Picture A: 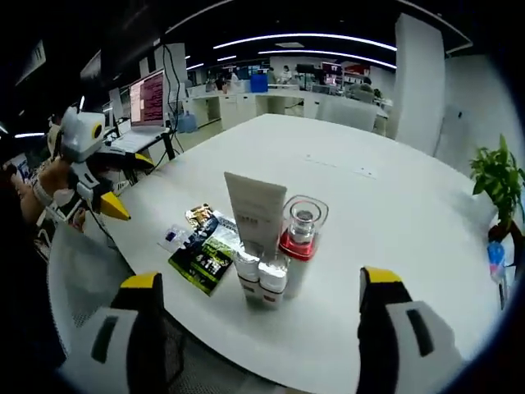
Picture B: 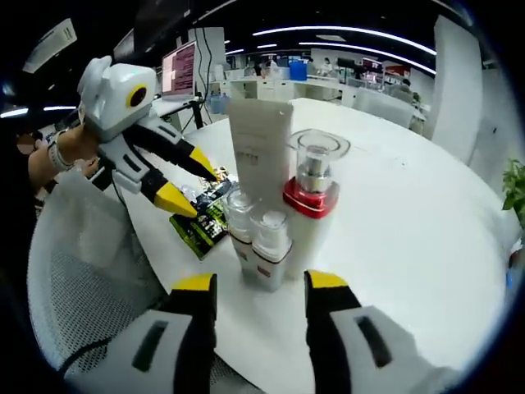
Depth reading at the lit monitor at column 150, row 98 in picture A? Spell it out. Forty-nine centimetres
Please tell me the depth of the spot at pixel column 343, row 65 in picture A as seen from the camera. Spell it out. Three hundred seventy-seven centimetres
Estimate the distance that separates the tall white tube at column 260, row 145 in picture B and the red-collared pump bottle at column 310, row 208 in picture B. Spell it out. Six centimetres
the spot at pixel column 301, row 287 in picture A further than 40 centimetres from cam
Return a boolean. False
